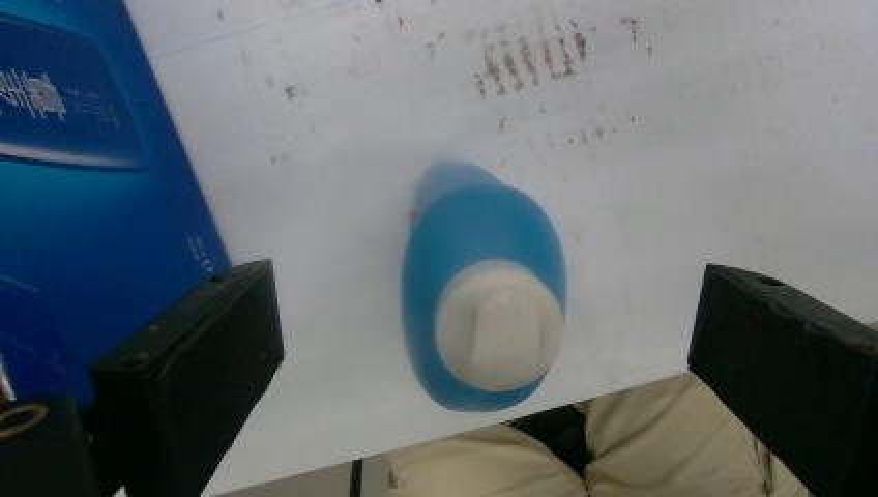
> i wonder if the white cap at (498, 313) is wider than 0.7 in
Yes.
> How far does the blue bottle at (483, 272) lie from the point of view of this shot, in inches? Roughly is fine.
Approximately 4 in.
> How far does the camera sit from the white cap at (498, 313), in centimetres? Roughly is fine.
Approximately 10 cm.
